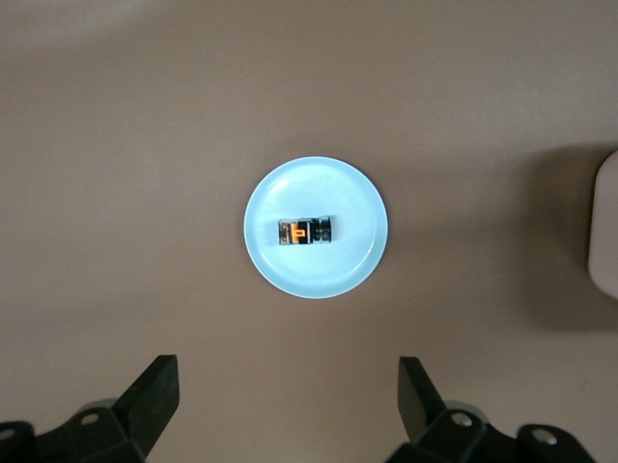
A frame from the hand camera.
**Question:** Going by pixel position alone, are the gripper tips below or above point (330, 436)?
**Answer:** above

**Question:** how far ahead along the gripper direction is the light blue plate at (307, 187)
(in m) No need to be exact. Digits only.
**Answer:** 0.33

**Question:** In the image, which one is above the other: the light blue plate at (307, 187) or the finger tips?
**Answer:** the light blue plate at (307, 187)

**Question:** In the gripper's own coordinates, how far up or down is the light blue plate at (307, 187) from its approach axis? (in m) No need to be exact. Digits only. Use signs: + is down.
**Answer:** -0.10

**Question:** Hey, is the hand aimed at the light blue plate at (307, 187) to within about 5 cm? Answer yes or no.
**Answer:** no

